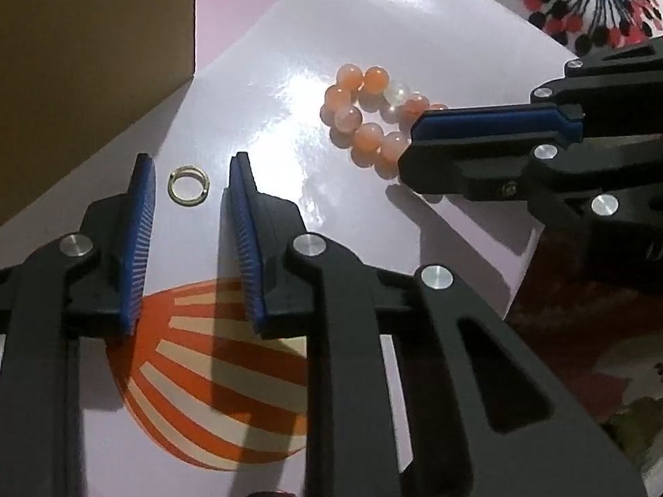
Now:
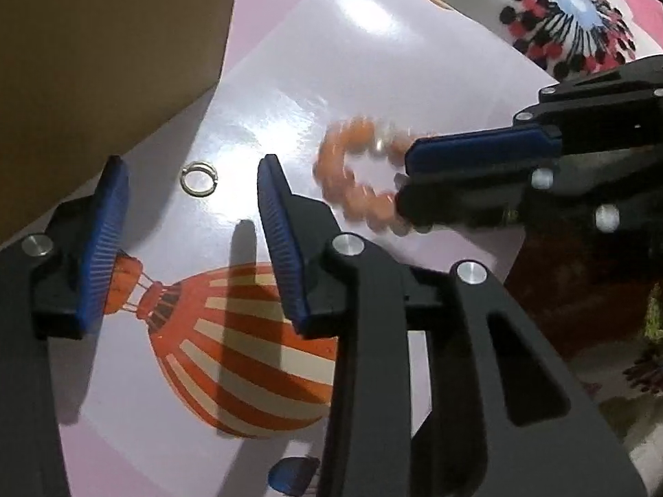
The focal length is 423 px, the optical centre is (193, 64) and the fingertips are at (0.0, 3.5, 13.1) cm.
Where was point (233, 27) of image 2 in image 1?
[201, 14]
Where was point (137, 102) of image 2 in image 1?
[106, 97]
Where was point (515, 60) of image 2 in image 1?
[531, 35]
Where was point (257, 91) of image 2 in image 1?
[241, 84]
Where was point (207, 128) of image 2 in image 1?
[186, 128]
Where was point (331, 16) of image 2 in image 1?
out of view
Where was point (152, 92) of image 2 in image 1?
[121, 86]
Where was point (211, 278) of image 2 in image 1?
[180, 295]
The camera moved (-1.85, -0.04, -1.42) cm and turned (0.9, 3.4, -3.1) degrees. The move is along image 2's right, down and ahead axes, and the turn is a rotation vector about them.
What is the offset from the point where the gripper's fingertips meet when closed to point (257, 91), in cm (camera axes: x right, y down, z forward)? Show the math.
Same point in image 1: (241, 84)
Lens distortion: small
Corrected for the turn = (241, 84) rotated by (-0.9, -3.4, 3.1) degrees = (214, 92)
Disparity in x = 214 - 257 = -43 px
Pixels from centre = 214 - 193 = 21 px
Depth = (focal length * move right - pixels from centre * move ahead) / disparity = (423 * (-1.85) - 21 * (-1.42)) / (-43) = (-782.55 - (-29.82)) / (-43) = -752.73 / (-43) = 17.5 cm
Right of the camera = (x - centre x) * depth / focal length = (257 - 193) * 17.5 / 423 = 2.6 cm
Down from the camera = (y - centre y) * depth / focal length = (91 - 64) * 17.5 / 423 = 1.1 cm
Offset = (right, down, depth) - fingertips = (2.6, 1.1, 17.5) - (0.0, 3.5, 13.1) = (2.6, -2.4, 4.4) cm
Between the fingers? no
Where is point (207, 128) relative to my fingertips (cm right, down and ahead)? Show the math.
Same point in image 1: (186, 128)
Lens distortion: small
Corrected for the turn = (186, 128) rotated by (-0.9, -3.4, 3.1) degrees = (157, 134)
Disparity in x = 157 - 207 = -50 px
Pixels from centre = 157 - 193 = -36 px
Depth = (focal length * move right - pixels from centre * move ahead) / disparity = (423 * (-1.85) - (-36) * (-1.42)) / (-50) = (-782.55 - 51.12) / (-50) = -833.67 / (-50) = 16.7 cm
Right of the camera = (x - centre x) * depth / focal length = (207 - 193) * 16.7 / 423 = 0.6 cm
Down from the camera = (y - centre y) * depth / focal length = (128 - 64) * 16.7 / 423 = 2.5 cm
Offset = (right, down, depth) - fingertips = (0.6, 2.5, 16.7) - (0.0, 3.5, 13.1) = (0.6, -1.0, 3.6) cm
Between the fingers? no
